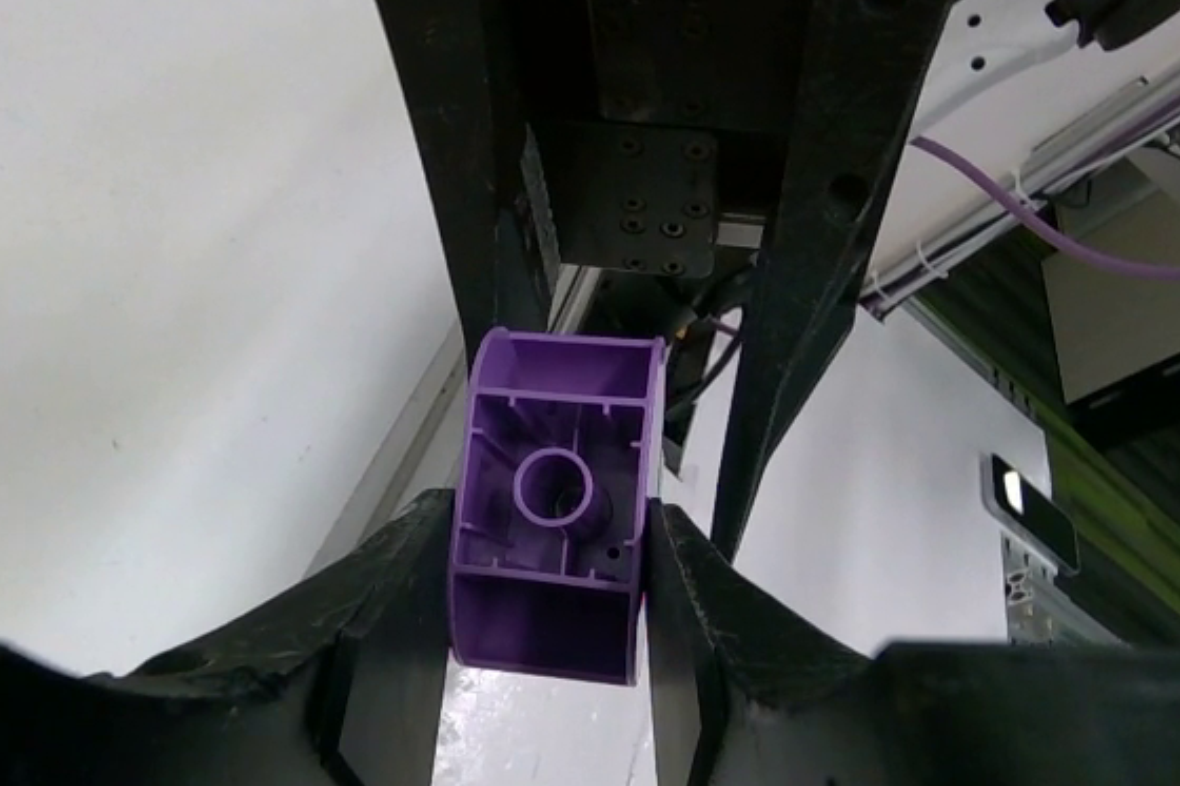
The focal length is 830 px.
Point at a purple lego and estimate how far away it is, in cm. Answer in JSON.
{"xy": [565, 409], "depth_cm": 14.2}
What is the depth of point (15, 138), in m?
0.432
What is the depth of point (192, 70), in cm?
51.7
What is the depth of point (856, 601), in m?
0.658
